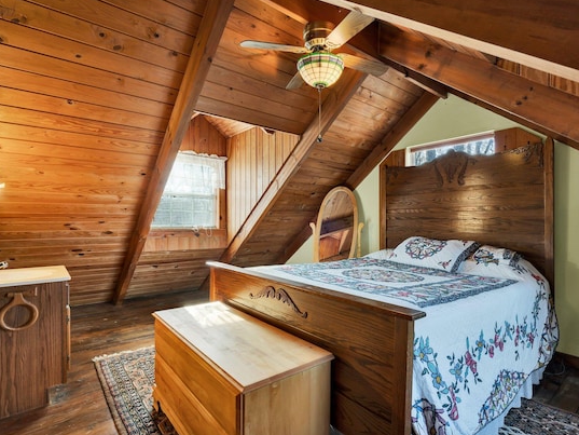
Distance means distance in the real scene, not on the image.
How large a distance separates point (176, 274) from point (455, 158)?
3821 mm

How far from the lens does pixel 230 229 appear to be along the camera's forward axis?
453 centimetres

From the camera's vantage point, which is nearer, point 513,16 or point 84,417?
point 513,16

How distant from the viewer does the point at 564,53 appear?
714mm

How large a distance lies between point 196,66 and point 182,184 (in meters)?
2.40

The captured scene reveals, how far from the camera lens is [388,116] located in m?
3.46

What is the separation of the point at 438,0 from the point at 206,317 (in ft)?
6.00

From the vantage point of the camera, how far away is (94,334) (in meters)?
3.27

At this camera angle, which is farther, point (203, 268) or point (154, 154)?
point (203, 268)

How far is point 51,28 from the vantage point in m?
1.83

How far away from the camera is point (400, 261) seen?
3.03 m

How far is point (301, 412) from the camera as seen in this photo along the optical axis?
129 centimetres

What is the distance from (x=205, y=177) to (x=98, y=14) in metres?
2.77

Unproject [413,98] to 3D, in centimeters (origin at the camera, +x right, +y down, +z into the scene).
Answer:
(136, -129, 340)

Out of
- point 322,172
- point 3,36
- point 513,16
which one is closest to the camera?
point 513,16

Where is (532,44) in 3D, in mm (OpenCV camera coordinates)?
(598, -424, 759)

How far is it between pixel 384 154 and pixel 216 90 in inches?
82.7

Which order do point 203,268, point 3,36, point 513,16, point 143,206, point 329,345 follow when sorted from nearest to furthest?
point 513,16 < point 329,345 < point 3,36 < point 143,206 < point 203,268

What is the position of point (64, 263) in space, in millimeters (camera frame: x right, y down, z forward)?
(-2418, 502, 3501)

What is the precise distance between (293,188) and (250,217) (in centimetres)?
76

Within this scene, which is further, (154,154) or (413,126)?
(413,126)

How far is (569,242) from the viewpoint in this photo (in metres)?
2.40

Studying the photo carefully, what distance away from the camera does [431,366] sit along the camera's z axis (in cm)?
125
